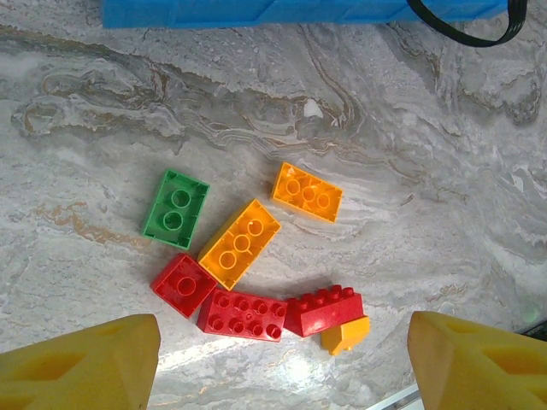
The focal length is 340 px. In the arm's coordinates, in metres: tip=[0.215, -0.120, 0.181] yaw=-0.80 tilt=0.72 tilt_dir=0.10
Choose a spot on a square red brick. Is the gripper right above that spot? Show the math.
Square red brick: at (184, 284)
Spot straight below the gripper: (175, 277)
Gap right in the image ≈ 0.007 m
Gap up in the image ≈ -0.006 m
Image right, in the arm's axes = (cos(yaw), sin(yaw)) = (cos(-0.80), sin(-0.80)) = (0.697, -0.717)
Image up, in the arm's axes = (-sin(yaw), cos(yaw)) = (0.717, 0.697)
Move = gap right × image right + gap up × image up = 0.007 × (0.697, -0.717) + (-0.006) × (0.717, 0.697) = (0.001, -0.009) m
New position = tip + move = (0.215, -0.120) + (0.001, -0.009) = (0.216, -0.129) m
Distance to move = √(0.001² + (-0.009)²) = 0.009 m
Lined up (within 0.02 m)? 0.009 < 0.02, so yes
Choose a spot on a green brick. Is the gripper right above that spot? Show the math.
Green brick: at (176, 209)
Spot straight below the gripper: (175, 277)
Gap right in the image ≈ 0.001 m
Gap up in the image ≈ 0.045 m
Image right, in the arm's axes = (cos(yaw), sin(yaw)) = (cos(-0.80), sin(-0.80)) = (0.697, -0.717)
Image up, in the arm's axes = (-sin(yaw), cos(yaw)) = (0.717, 0.697)
Move = gap right × image right + gap up × image up = 0.001 × (0.697, -0.717) + 0.045 × (0.717, 0.697) = (0.033, 0.031) m
New position = tip + move = (0.215, -0.120) + (0.033, 0.031) = (0.248, -0.089) m
Distance to move = √(0.033² + 0.031²) = 0.045 m
Lined up (within 0.02 m)? 0.045 ≥ 0.02, so no
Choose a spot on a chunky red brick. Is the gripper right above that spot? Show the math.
Chunky red brick: at (323, 309)
Spot straight below the gripper: (175, 277)
Gap right in the image ≈ 0.116 m
Gap up in the image ≈ -0.032 m
Image right, in the arm's axes = (cos(yaw), sin(yaw)) = (cos(-0.80), sin(-0.80)) = (0.697, -0.717)
Image up, in the arm's axes = (-sin(yaw), cos(yaw)) = (0.717, 0.697)
Move = gap right × image right + gap up × image up = 0.116 × (0.697, -0.717) + (-0.032) × (0.717, 0.697) = (0.058, -0.105) m
New position = tip + move = (0.215, -0.120) + (0.058, -0.105) = (0.273, -0.225) m
Distance to move = √(0.058² + (-0.105)²) = 0.120 m
Lined up (within 0.02 m)? 0.120 ≥ 0.02, so no
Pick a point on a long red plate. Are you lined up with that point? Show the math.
Long red plate: at (244, 314)
Spot straight below the gripper: (175, 277)
Gap right in the image ≈ 0.052 m
Gap up in the image ≈ -0.031 m
Image right, in the arm's axes = (cos(yaw), sin(yaw)) = (cos(-0.80), sin(-0.80)) = (0.697, -0.717)
Image up, in the arm's axes = (-sin(yaw), cos(yaw)) = (0.717, 0.697)
Move = gap right × image right + gap up × image up = 0.052 × (0.697, -0.717) + (-0.031) × (0.717, 0.697) = (0.014, -0.059) m
New position = tip + move = (0.215, -0.120) + (0.014, -0.059) = (0.229, -0.179) m
Distance to move = √(0.014² + (-0.059)²) = 0.061 m
Lined up (within 0.02 m)? 0.061 ≥ 0.02, so no
